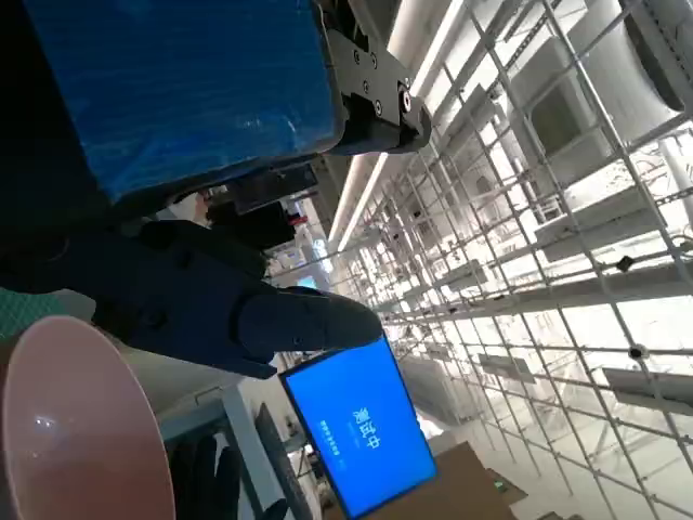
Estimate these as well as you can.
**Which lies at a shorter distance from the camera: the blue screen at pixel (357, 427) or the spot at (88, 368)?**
spot at (88, 368)

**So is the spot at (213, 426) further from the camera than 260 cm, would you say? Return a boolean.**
false

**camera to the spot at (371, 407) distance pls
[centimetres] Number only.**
122.1

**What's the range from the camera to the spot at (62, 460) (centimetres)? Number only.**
32.7

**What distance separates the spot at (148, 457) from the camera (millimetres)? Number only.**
351

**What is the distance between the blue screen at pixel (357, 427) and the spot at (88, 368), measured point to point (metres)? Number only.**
0.983

